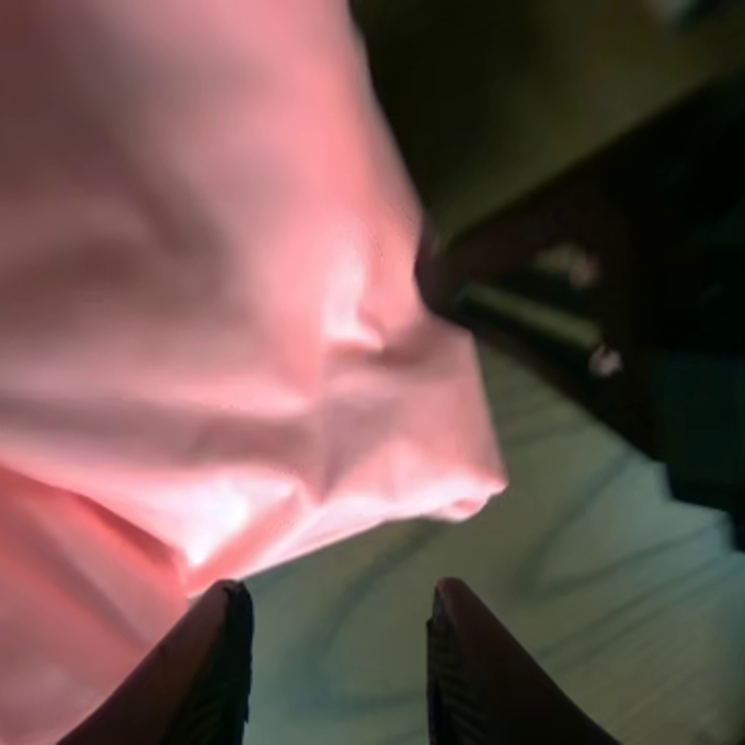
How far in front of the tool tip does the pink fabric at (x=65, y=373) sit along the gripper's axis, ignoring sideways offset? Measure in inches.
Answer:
2.8
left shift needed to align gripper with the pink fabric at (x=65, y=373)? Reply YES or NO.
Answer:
YES
